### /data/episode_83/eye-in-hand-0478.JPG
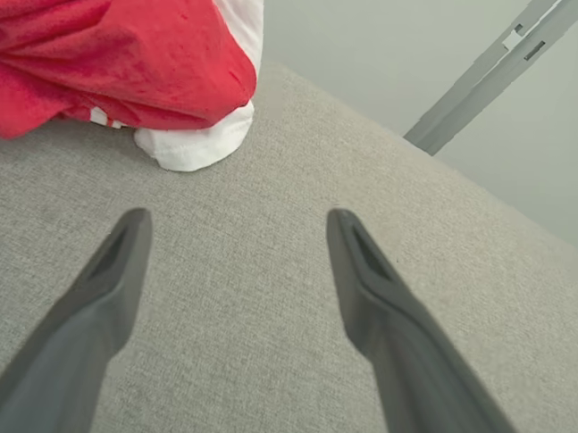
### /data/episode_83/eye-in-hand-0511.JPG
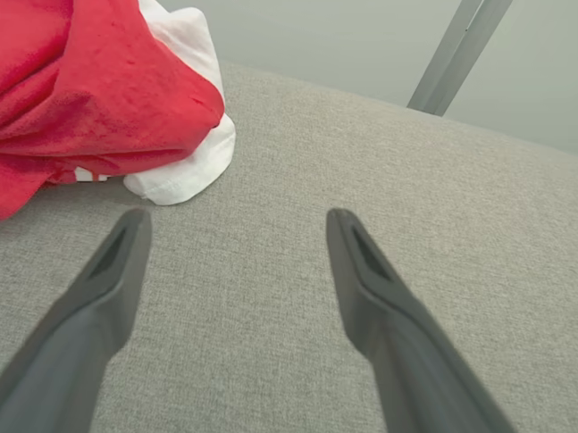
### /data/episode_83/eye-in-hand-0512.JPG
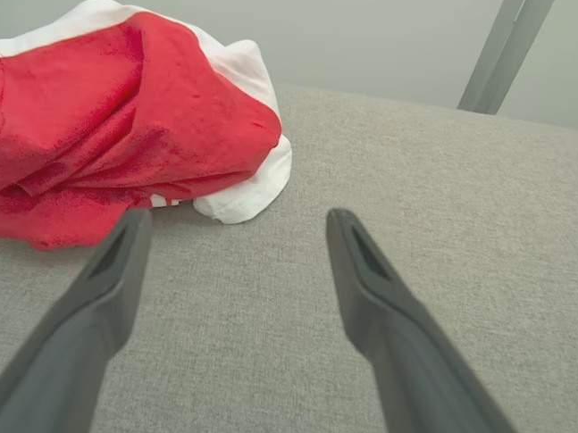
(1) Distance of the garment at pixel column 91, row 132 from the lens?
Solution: 21.9 centimetres.
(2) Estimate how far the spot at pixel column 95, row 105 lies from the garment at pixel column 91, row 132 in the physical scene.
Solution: 1.5 centimetres.
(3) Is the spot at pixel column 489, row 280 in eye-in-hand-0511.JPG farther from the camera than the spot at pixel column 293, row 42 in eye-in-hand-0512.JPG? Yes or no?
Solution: No.
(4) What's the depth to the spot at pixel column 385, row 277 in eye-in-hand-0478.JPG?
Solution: 8.8 centimetres.
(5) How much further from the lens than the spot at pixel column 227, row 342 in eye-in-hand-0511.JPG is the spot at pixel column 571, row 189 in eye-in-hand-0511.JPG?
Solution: 23.2 centimetres.
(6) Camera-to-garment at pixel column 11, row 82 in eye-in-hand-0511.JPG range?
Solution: 18.5 centimetres.
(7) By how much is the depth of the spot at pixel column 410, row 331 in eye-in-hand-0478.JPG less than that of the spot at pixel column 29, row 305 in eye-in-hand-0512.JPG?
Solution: 14.4 centimetres.
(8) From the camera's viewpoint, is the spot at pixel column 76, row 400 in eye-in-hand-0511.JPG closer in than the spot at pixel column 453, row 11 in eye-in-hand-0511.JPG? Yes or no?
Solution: Yes.
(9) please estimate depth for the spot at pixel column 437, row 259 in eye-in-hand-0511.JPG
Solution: 30.3 centimetres.
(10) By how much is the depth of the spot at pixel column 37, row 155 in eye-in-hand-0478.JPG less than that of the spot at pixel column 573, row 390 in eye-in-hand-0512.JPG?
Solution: 3.4 centimetres.
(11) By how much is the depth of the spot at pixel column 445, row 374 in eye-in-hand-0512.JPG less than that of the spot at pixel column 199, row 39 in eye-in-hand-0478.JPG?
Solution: 13.6 centimetres.
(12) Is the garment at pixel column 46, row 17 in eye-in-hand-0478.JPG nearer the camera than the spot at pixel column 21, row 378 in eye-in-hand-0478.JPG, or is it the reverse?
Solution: The spot at pixel column 21, row 378 in eye-in-hand-0478.JPG.
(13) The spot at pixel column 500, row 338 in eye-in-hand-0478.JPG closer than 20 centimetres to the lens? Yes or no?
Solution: No.
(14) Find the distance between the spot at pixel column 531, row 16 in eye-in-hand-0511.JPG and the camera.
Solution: 73.9 centimetres.
